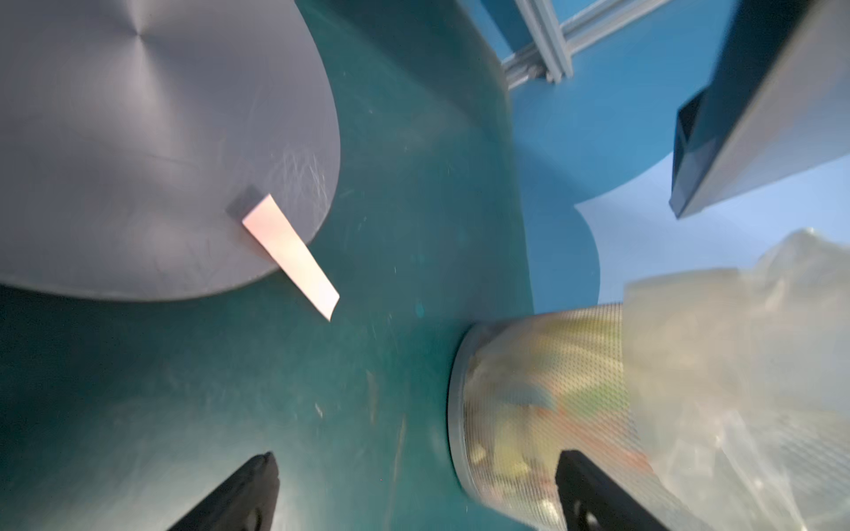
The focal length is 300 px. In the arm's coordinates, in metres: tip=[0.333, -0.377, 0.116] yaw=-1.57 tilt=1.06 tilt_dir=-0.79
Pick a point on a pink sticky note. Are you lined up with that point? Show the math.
Pink sticky note: pixel (289, 256)
Going straight down, the gripper lands at: (272, 409)
Error right in the image ~ -0.003 m
Error up in the image ~ 0.073 m
Image right, in the arm's axes = (cos(yaw), sin(yaw)) = (cos(-1.57), sin(-1.57)) = (0.001, -1.000)
Image up, in the arm's axes = (-sin(yaw), cos(yaw)) = (1.000, 0.001)
Move = error right * image right + error up * image up = -0.003 * (0.001, -1.000) + 0.073 * (1.000, 0.001) = (0.073, 0.003) m
Goal = tip + move = (0.333, -0.377) + (0.073, 0.003) = (0.406, -0.374) m
Distance to move = sqrt(0.073**2 + 0.003**2) = 0.073 m
Lined up (within 0.02 m)? 0.073 >= 0.02, so no
